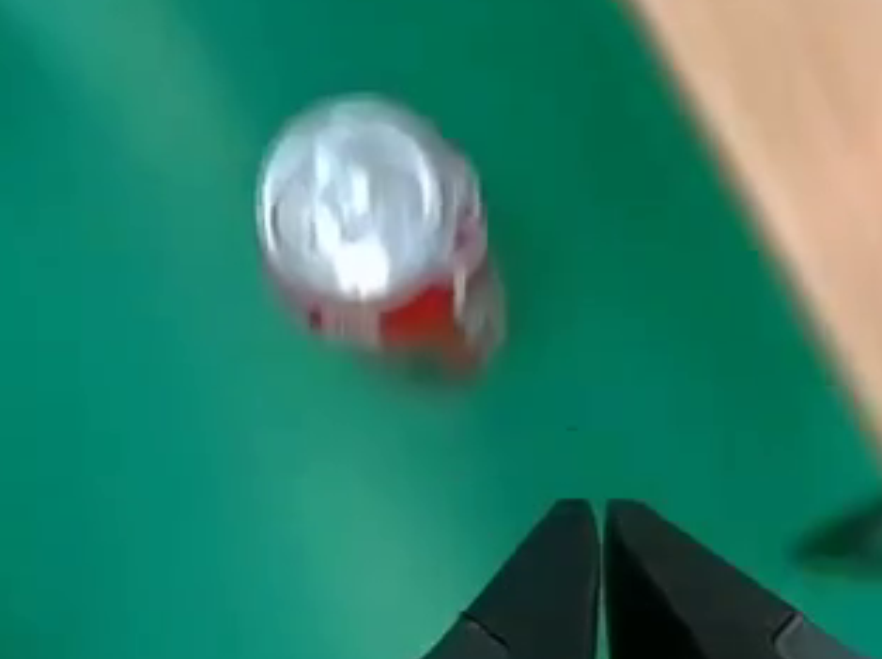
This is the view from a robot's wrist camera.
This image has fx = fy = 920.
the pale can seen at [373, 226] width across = 2.4 inches.
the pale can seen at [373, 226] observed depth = 9.5 inches.
